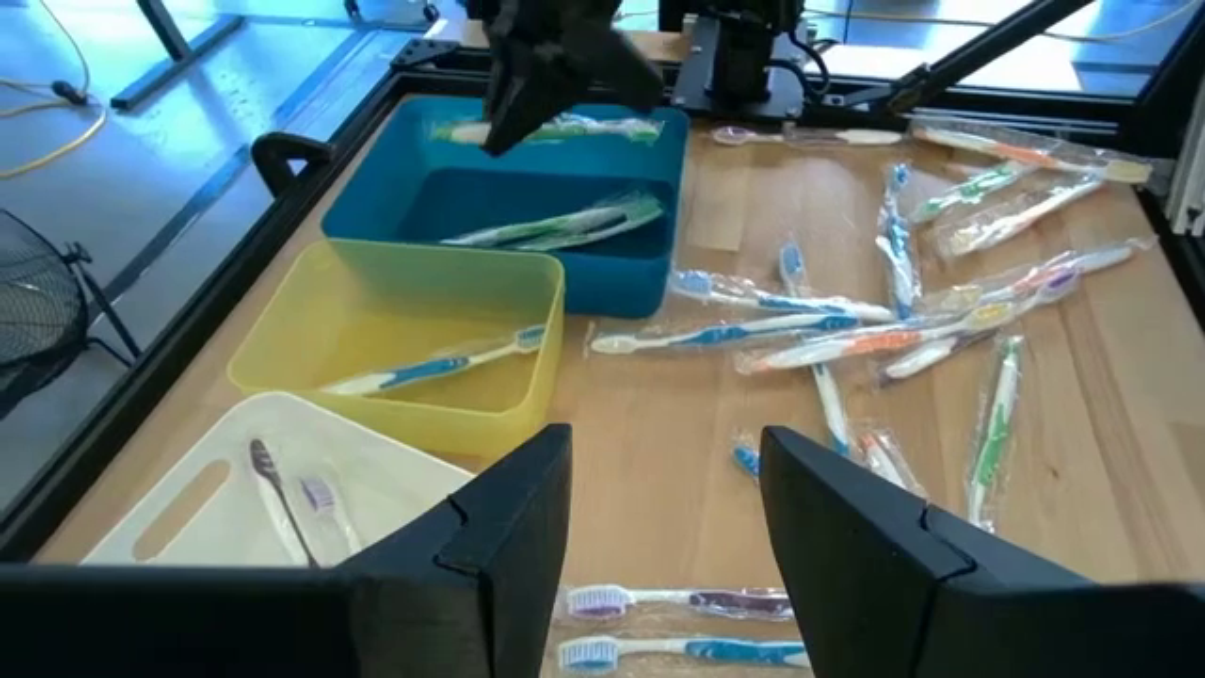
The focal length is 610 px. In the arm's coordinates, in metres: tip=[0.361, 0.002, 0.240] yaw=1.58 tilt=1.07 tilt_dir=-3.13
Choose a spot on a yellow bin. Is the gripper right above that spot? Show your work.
Yellow bin: pixel (358, 300)
Going straight down, the gripper lands: below the image
Offset right in the image ≈ -0.203 m
Offset up in the image ≈ 0.269 m
Image right, in the arm's axes = (cos(yaw), sin(yaw)) = (cos(1.58), sin(1.58)) = (-0.009, 1.000)
Image up, in the arm's axes = (-sin(yaw), cos(yaw)) = (-1.000, -0.009)
Move = offset right × image right + offset up × image up = -0.203 × (-0.009, 1.000) + 0.269 × (-1.000, -0.009) = (-0.267, -0.205) m
New position = tip + move = (0.361, 0.002) + (-0.267, -0.205) = (0.094, -0.203) m
Distance to move = √((-0.267)² + (-0.205)²) = 0.337 m
Lined up (within 0.02 m)? 0.337 ≥ 0.02, so no
